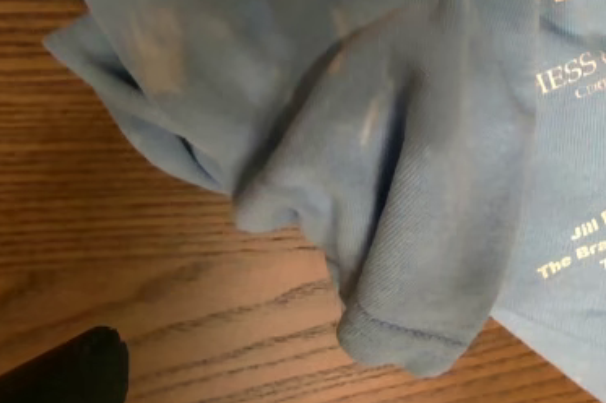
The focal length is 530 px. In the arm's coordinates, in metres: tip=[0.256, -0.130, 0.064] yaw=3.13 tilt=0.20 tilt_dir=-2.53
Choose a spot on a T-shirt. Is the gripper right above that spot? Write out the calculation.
T-shirt: at (532, 80)
Going straight down, the gripper lands at: (352, 259)
Offset right in the picture ~ 0.051 m
Offset up in the picture ~ 0.040 m
Picture right, in the arm's axes = (cos(yaw), sin(yaw)) = (cos(3.13), sin(3.13)) = (-1.000, 0.012)
Picture up, in the arm's axes = (-sin(yaw), cos(yaw)) = (-0.012, -1.000)
Move = offset right * picture right + offset up * picture up = 0.051 * (-1.000, 0.012) + 0.040 * (-0.012, -1.000) = (-0.051, -0.039) m
Target = tip + move = (0.256, -0.130) + (-0.051, -0.039) = (0.205, -0.169) m
Length of the move = sqrt((-0.051)**2 + (-0.039)**2) = 0.064 m
Lined up (within 0.02 m)? 0.064 >= 0.02, so no
